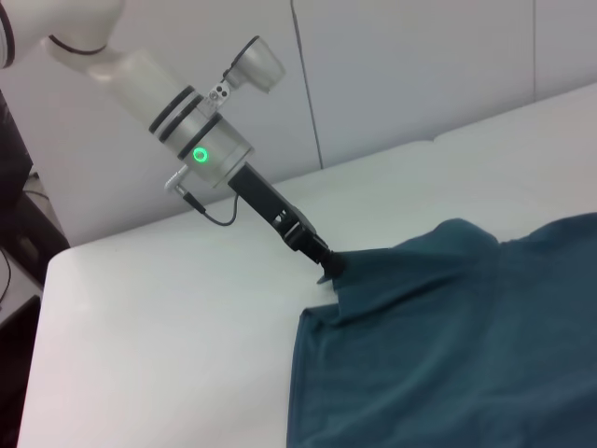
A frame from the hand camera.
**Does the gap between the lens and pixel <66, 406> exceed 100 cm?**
No

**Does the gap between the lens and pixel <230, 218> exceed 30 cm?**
Yes

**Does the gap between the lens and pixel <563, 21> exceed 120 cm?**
No

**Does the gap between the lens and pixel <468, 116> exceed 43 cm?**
Yes

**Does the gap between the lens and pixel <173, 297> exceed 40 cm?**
Yes

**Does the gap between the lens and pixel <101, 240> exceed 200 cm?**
No

